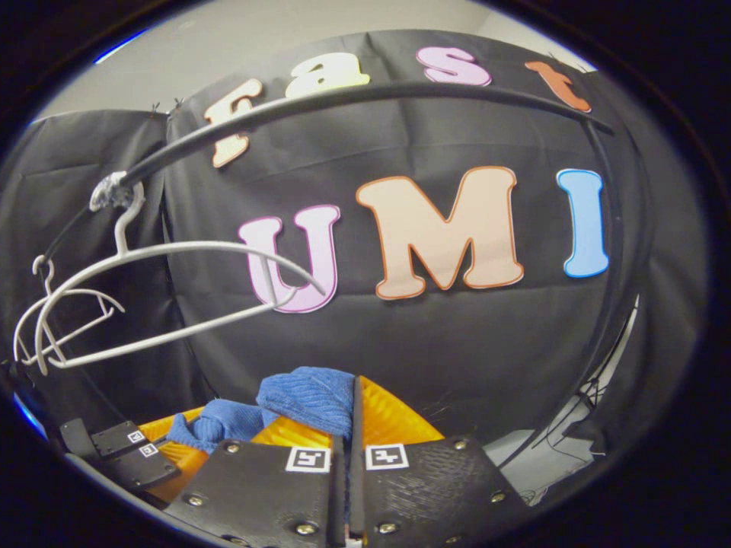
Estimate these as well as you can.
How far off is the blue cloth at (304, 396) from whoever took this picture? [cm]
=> Approximately 10.2 centimeters
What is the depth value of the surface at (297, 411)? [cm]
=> Approximately 9.2 centimeters
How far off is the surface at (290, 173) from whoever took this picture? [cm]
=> Approximately 57.2 centimeters
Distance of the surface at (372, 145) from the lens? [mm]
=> Approximately 493 millimeters
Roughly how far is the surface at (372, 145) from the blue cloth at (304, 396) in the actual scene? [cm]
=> Approximately 56.7 centimeters
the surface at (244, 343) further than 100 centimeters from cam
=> No
